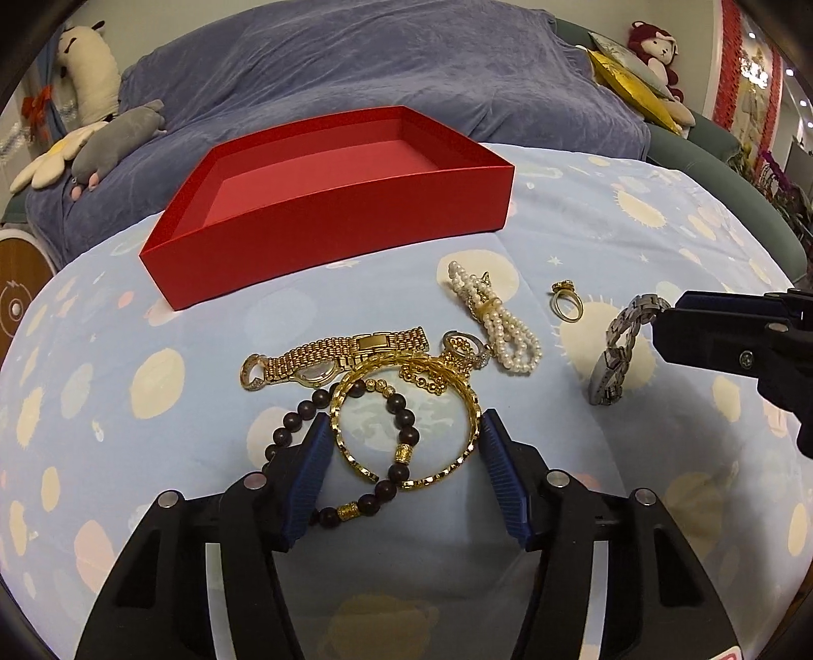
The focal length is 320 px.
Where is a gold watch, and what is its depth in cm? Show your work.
Pixel: (336, 353)
Opposite edges: (329, 337), (337, 376)
Apparent size = √((337 − 329)² + (376 − 337)²) = 40 px
Physical size ≈ 1.9 cm
Depth = focal length × physical size ÷ apparent size = 320 × 1.9 ÷ 40 = 15.2 cm
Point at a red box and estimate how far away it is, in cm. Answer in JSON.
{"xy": [325, 224], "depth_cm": 16.5}
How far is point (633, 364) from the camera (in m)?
0.14
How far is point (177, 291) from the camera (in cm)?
15.4
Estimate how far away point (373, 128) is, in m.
0.32
